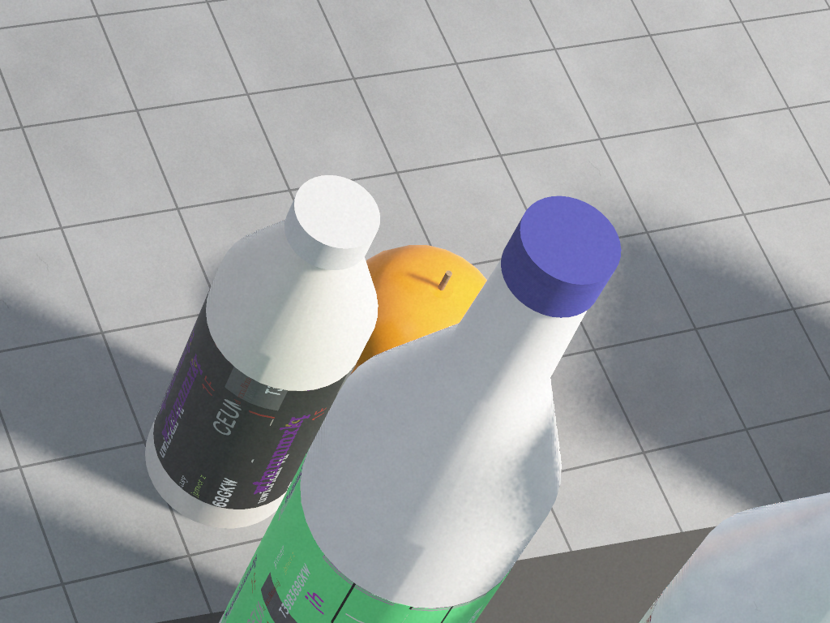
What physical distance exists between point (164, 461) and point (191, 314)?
3.31 inches

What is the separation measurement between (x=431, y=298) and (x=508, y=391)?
24.5 cm

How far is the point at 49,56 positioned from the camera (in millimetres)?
1131

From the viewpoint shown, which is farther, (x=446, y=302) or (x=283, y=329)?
(x=446, y=302)

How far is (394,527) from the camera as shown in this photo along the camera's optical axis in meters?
0.828

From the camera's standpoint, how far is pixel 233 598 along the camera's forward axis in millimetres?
952

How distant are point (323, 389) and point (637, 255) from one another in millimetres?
249

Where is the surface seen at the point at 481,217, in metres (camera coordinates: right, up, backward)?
(0.028, 0.040, -1.151)

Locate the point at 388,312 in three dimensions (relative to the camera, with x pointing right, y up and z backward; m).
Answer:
(-0.010, 0.000, -1.037)

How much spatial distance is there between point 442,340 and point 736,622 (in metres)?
0.126

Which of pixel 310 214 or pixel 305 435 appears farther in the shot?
pixel 305 435

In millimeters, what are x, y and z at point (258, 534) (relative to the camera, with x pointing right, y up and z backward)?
(-59, -84, -1034)

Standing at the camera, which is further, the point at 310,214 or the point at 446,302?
the point at 446,302

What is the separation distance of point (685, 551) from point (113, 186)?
0.896ft

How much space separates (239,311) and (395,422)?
132mm

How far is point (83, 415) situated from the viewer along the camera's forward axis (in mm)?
1040

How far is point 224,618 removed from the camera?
95.6 centimetres

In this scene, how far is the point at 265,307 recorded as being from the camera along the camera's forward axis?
93.0 cm

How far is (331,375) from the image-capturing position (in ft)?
3.121

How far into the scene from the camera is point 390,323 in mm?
1036

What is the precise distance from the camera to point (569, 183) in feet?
3.860
